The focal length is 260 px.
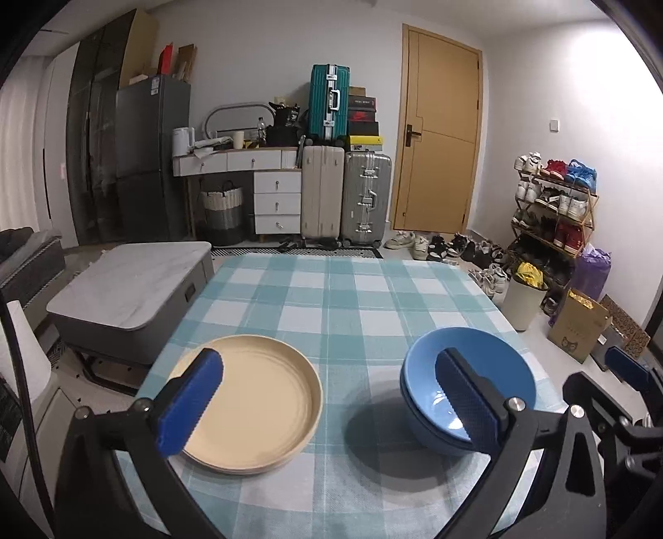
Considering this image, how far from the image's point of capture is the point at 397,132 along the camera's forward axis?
79.30 inches

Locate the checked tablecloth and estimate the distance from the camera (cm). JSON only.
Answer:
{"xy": [352, 299], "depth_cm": 53.4}

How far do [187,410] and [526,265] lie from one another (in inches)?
59.36

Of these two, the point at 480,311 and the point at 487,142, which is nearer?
the point at 480,311

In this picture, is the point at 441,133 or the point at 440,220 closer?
the point at 441,133

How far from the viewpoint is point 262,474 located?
20.8 centimetres

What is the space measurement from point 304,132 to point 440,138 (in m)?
1.349

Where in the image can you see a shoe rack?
(555, 207)

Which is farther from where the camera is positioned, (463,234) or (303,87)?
(463,234)

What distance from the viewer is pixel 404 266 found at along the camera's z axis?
2.261ft

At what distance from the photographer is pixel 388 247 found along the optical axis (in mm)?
1999

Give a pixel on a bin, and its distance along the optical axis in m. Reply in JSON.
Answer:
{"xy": [524, 303], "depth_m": 1.023}

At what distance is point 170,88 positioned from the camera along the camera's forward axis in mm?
1276

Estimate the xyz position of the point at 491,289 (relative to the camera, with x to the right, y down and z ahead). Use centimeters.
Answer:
(100.6, 8.6, 135.5)

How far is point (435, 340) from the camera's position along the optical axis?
289mm

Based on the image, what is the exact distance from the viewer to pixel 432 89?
1801mm

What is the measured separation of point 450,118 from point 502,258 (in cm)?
142.8

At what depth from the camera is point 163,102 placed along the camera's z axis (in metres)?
1.249

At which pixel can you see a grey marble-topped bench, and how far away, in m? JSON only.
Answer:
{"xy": [129, 282], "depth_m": 0.670}

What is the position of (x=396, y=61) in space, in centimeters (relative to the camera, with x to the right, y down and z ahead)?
(61.2, -195.7, 165.8)

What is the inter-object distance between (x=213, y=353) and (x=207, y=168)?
6.165ft

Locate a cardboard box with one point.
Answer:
(580, 328)
